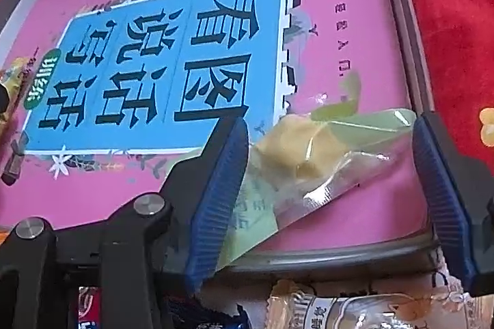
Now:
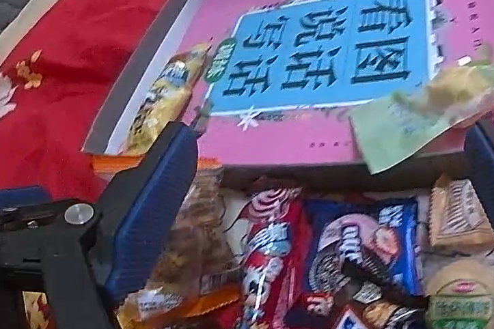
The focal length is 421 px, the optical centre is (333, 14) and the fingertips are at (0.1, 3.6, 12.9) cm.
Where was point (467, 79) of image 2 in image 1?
[314, 142]
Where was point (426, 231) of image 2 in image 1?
out of view
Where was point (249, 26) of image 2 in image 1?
[75, 34]
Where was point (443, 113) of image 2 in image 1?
[278, 190]
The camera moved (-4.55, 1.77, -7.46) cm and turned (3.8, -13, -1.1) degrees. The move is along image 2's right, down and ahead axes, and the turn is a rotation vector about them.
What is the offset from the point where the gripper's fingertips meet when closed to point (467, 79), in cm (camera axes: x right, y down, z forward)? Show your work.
Match in image 1: (314, 142)
Lens distortion: small
With the camera's turn undone = (314, 142) rotated by (-3.8, 13, 1.1) degrees = (408, 176)
Shift in y = 176 - 79 = 97 px
Pixels from centre = 176 - 14 = 162 px
Depth = (focal length * move down - pixels from centre * move ahead) / shift = (421 * 1.77 - 162 * (-7.46)) / 97 = (745.17 - (-1208.52)) / 97 = 1953.69 / 97 = 20.1 cm
Right of the camera: about 6.7 cm
Down from the camera: about 3.3 cm
From the fingertips = (right, down, depth) - fingertips = (6.7, 3.3, 20.1) - (0.1, 3.6, 12.9) = (6.6, -0.3, 7.2) cm
Between the fingers? no
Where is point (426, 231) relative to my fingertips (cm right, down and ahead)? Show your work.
Match in image 1: out of view, so can't triangulate
Depth: about 17.0 cm
Right of the camera: about 4.2 cm
Down from the camera: about 9.9 cm
From the fingertips = (right, down, depth) - fingertips = (4.2, 9.9, 17.0) - (0.1, 3.6, 12.9) = (4.1, 6.3, 4.1) cm
Between the fingers? no
